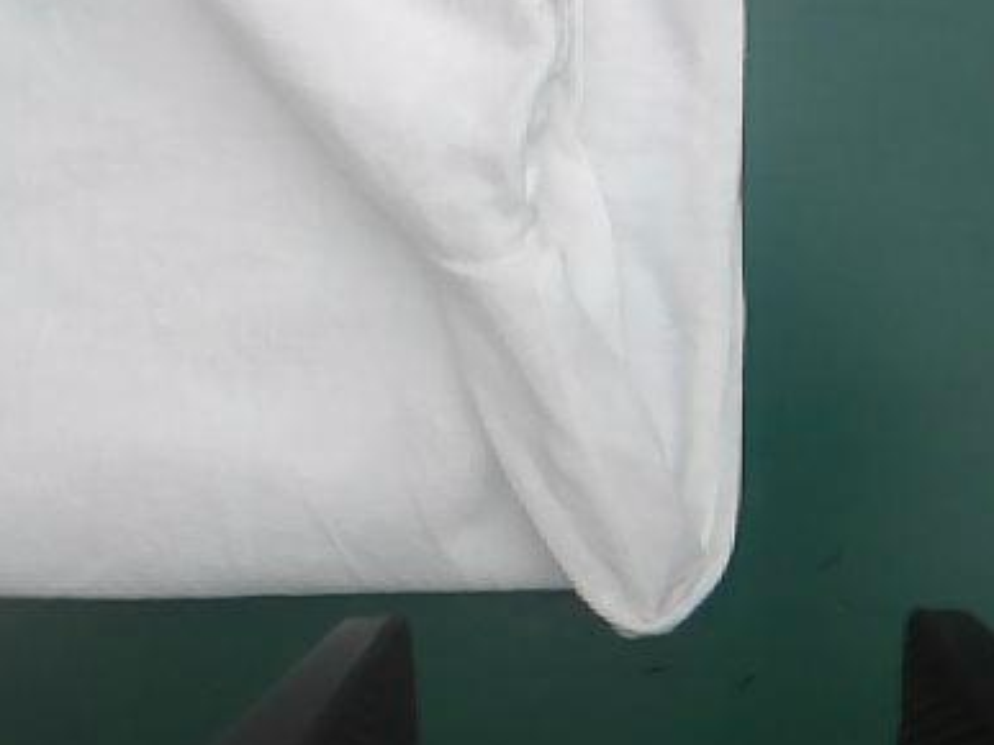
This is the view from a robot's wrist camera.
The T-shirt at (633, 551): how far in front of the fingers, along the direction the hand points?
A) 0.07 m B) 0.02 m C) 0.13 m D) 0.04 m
C) 0.13 m
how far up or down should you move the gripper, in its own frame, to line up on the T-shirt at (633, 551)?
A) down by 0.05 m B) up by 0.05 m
A) down by 0.05 m
